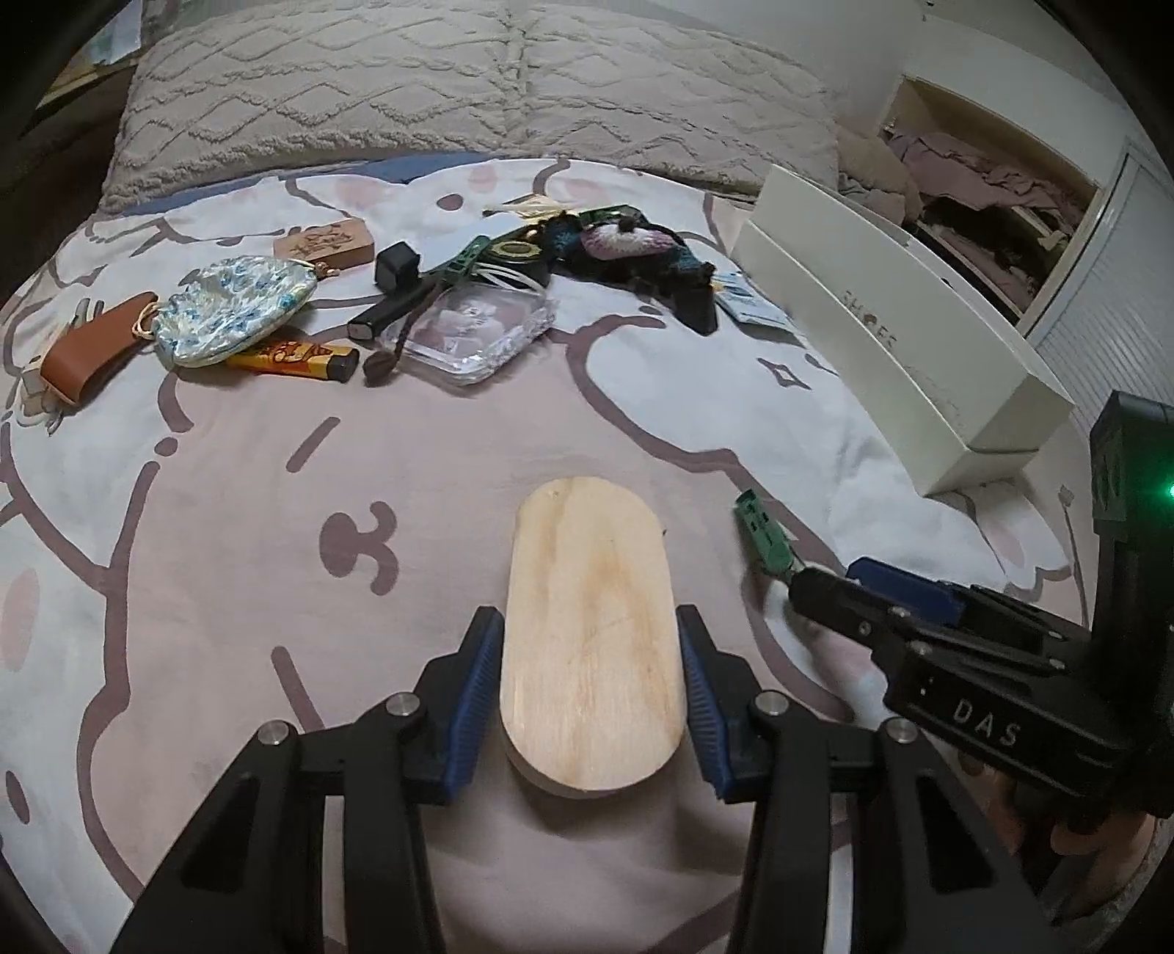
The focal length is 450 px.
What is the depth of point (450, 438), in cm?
17.5
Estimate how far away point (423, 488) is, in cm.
15.8
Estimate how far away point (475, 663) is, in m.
0.091
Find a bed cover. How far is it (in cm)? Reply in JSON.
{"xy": [226, 551], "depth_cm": 12.3}
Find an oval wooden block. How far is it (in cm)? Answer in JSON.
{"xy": [593, 680], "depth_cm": 9.4}
